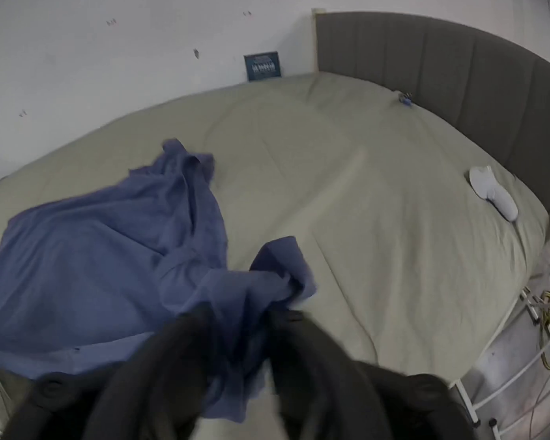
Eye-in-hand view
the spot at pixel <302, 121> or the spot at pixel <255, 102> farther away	the spot at pixel <255, 102>
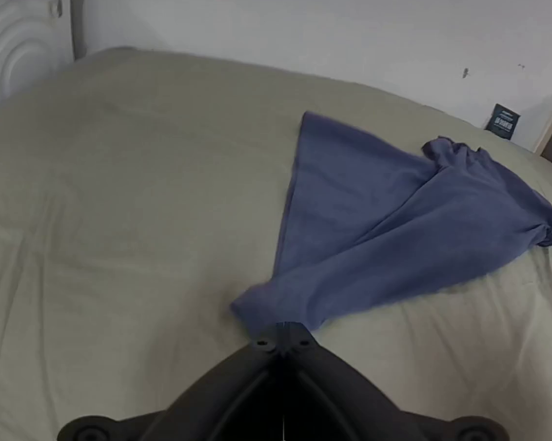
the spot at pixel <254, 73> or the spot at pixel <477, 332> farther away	the spot at pixel <254, 73>
